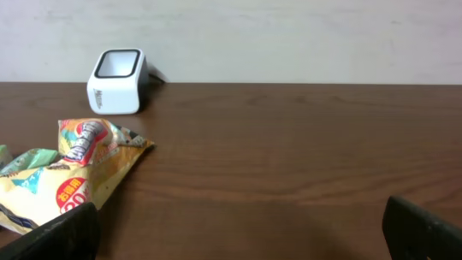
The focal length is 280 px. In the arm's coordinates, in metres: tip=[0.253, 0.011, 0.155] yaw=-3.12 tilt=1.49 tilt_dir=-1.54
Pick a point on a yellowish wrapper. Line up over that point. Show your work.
Yellowish wrapper: at (27, 196)
Spot straight below the gripper: below the image
Error right in the image ≈ -0.175 m
Error up in the image ≈ 0.101 m
Image right, in the arm's axes = (cos(yaw), sin(yaw)) = (cos(-3.12), sin(-3.12)) = (-1.000, -0.022)
Image up, in the arm's axes = (-sin(yaw), cos(yaw)) = (0.022, -1.000)
Move = error right × image right + error up × image up = -0.175 × (-1.000, -0.022) + 0.101 × (0.022, -1.000) = (0.177, -0.097) m
New position = tip + move = (0.253, 0.011) + (0.177, -0.097) = (0.430, -0.086) m
Length of the move = √(0.177² + (-0.097)²) = 0.202 m
Lined up already (within 0.02 m)? 0.202 ≥ 0.02, so no
